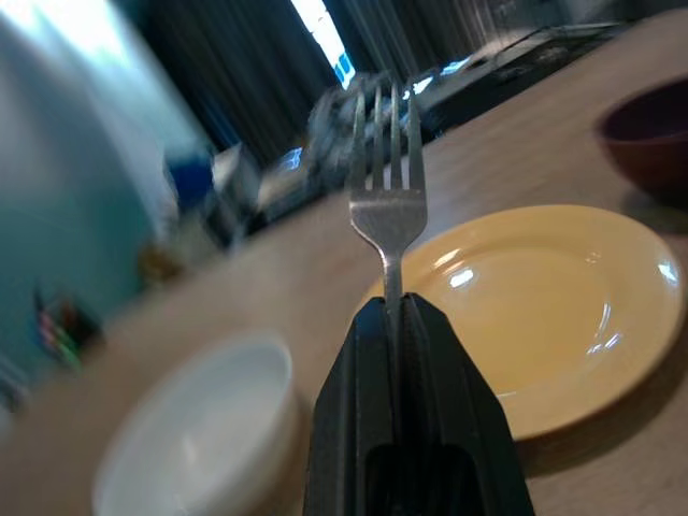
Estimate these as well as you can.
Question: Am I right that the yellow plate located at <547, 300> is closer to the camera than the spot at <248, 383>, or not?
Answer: yes

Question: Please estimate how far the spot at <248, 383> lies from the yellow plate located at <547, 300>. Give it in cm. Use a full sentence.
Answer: The distance from the spot at <248, 383> to the yellow plate located at <547, 300> is 21.8 cm.

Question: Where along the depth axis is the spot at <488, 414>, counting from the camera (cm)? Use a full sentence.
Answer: The range from the camera to the spot at <488, 414> is 7.1 cm.

